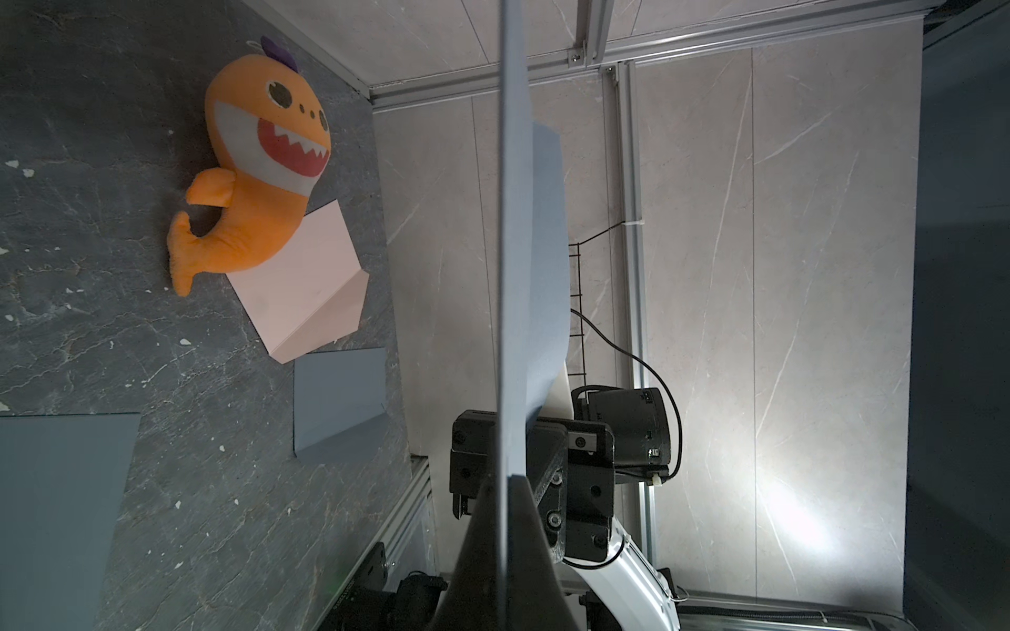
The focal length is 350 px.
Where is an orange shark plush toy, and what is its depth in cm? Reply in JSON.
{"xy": [268, 128], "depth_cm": 32.9}
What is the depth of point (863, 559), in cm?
67.2
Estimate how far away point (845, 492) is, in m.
0.664
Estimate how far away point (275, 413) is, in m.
0.410
